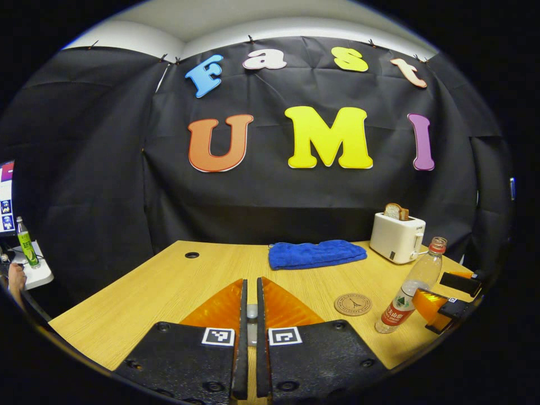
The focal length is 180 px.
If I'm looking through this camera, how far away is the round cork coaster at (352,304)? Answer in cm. 29.9cm.
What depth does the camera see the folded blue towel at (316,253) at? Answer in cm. 55.0cm.
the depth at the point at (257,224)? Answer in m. 0.686m.
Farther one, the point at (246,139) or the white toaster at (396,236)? The point at (246,139).
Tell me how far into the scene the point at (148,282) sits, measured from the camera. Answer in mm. 348mm.
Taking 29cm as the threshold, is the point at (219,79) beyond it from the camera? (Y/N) Y.
